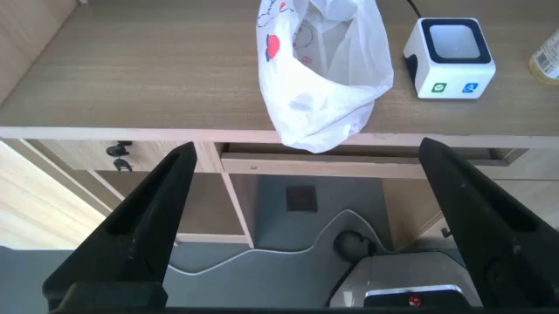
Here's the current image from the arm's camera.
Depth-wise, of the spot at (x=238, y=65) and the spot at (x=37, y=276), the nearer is the spot at (x=238, y=65).
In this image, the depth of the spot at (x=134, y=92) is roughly 44.5 cm.
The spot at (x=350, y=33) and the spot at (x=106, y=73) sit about 41.4 cm from each other.
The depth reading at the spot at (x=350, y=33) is 49.4 cm.
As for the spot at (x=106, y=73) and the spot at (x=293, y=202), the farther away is the spot at (x=293, y=202).
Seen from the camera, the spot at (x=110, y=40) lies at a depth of 51.8 cm.
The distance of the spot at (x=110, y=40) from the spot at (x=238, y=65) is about 25.0 cm.
